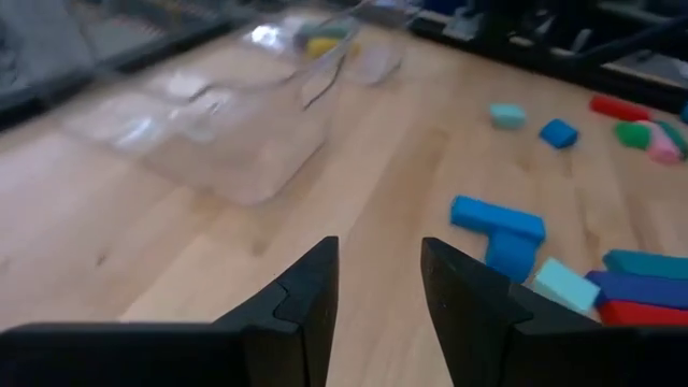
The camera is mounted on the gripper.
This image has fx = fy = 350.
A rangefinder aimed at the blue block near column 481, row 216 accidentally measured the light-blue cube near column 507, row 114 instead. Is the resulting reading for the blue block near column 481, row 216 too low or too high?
Too high.
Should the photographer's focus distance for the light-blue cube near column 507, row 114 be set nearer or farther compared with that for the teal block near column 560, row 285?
Farther.
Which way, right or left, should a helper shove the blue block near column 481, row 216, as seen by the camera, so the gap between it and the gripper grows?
Right.
